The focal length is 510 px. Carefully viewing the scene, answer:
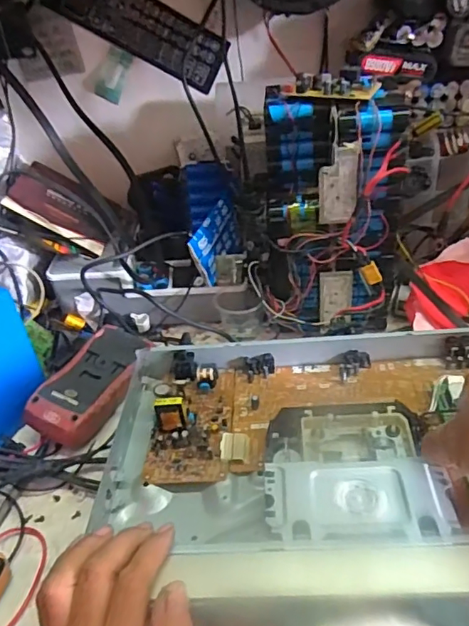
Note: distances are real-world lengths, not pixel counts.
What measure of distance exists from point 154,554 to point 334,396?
9.52 inches

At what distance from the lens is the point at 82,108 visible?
0.725m

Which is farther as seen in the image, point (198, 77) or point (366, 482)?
point (198, 77)

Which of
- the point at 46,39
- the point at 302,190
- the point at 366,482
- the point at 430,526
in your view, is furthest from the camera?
the point at 46,39

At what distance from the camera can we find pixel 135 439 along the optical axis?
51.2 cm

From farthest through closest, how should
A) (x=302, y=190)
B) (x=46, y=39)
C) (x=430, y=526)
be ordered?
(x=46, y=39)
(x=302, y=190)
(x=430, y=526)

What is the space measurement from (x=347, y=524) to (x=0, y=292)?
0.423m

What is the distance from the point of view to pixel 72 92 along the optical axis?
70.8 cm

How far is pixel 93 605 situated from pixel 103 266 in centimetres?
44.6

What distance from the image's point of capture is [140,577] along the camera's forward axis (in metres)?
0.326

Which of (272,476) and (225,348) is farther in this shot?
(225,348)

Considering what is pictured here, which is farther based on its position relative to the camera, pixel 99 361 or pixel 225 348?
pixel 99 361

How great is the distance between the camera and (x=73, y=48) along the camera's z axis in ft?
2.281

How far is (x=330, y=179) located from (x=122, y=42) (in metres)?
0.358

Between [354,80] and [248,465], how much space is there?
15.71 inches

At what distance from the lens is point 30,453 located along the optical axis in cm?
57.0

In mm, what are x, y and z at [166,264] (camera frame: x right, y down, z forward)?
(-96, -68, 730)

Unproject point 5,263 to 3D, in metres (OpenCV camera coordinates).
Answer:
(-0.298, -0.064, 0.679)

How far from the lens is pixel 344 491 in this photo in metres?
0.382

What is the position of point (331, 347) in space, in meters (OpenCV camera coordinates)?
(0.103, 0.037, 0.543)

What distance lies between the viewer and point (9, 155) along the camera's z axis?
2.375 feet

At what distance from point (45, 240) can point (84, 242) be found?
56mm

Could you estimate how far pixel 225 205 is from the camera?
67.3 centimetres
